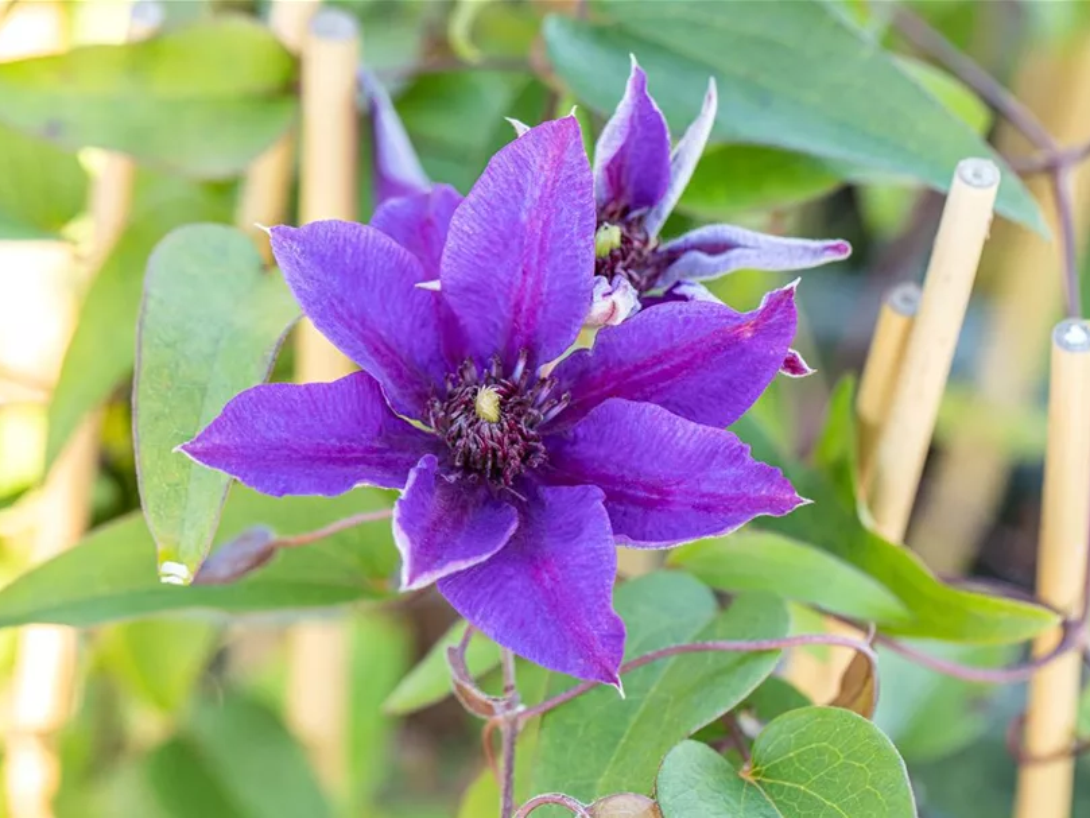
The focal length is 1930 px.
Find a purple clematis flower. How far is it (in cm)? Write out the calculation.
Location: (511, 404)
Endpoints: (279, 264), (786, 512)
Span in the image = √((786 - 279)² + (512 - 264)²) = 564 px
Real span ≈ 9.0 cm
Distance = focal length · real span / span in the image = 1930 · 9.0 / 564 = 30.8 cm
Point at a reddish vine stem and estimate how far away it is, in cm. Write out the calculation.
Location: (702, 650)
Endpoints: (519, 714), (869, 644)
Span in the image = √((869 - 519)² + (714 - 644)²) = 357 px
Real span ≈ 6.2 cm
Distance = focal length · real span / span in the image = 1930 · 6.2 / 357 = 33.5 cm
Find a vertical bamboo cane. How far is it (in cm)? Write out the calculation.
Location: (324, 360)
Endpoints: (324, 780), (329, 10)
Span in the image = √((329 - 324)² + (780 - 10)²) = 770 px
Real span ≈ 17.0 cm
Distance = focal length · real span / span in the image = 1930 · 17.0 / 770 = 42.6 cm
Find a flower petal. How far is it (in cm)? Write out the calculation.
Location: (667, 473)
Endpoints: (549, 444), (796, 506)
Span in the image = √((796 - 549)² + (506 - 444)²) = 255 px
Real span ≈ 4.0 cm
Distance = focal length · real span / span in the image = 1930 · 4.0 / 255 = 30.3 cm
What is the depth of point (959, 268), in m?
0.36
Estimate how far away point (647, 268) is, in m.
0.34
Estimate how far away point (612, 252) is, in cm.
33.8
